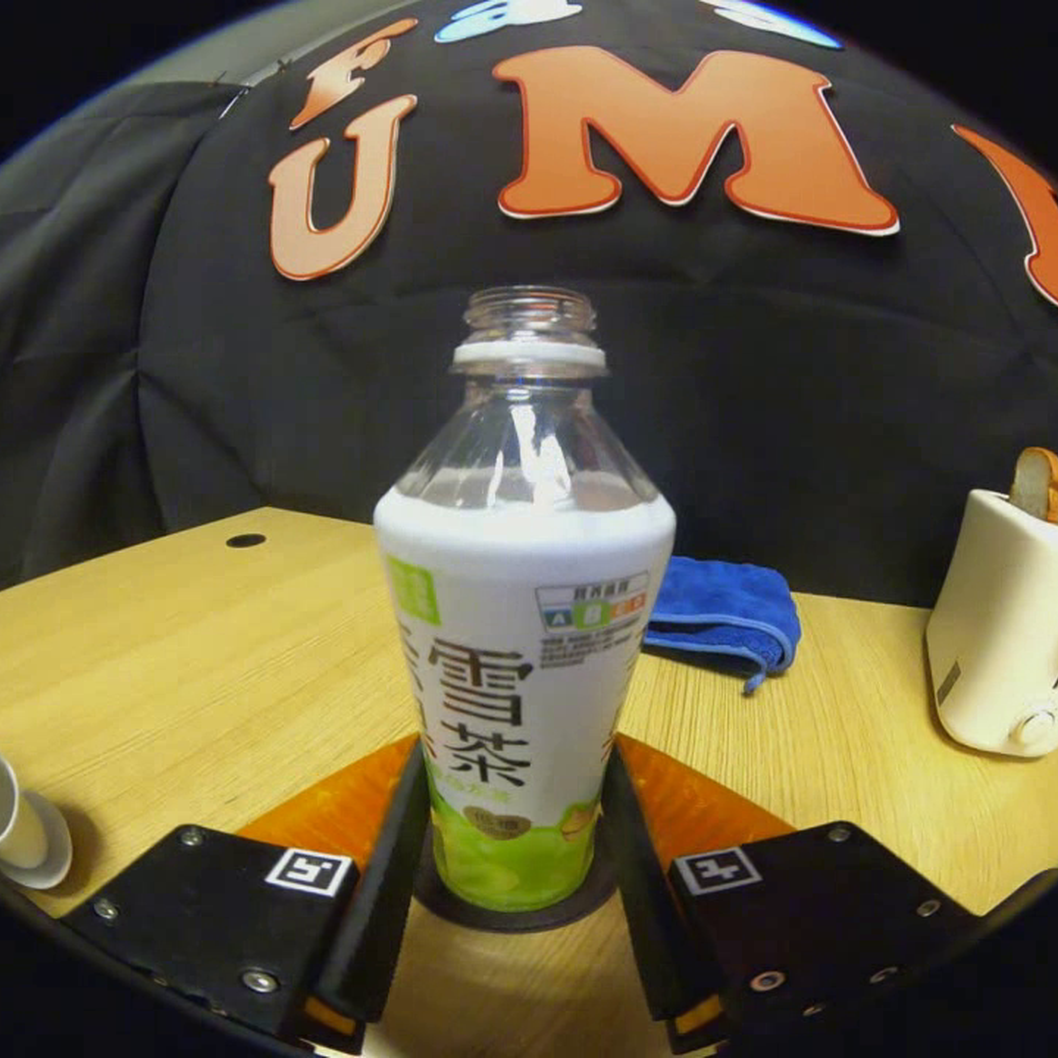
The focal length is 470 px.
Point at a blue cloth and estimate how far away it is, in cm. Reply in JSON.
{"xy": [725, 614], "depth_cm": 26.3}
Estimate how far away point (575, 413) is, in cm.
8.4
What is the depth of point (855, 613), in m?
0.33
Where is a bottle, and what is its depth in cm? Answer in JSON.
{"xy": [523, 516], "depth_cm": 7.1}
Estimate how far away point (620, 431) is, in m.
0.38
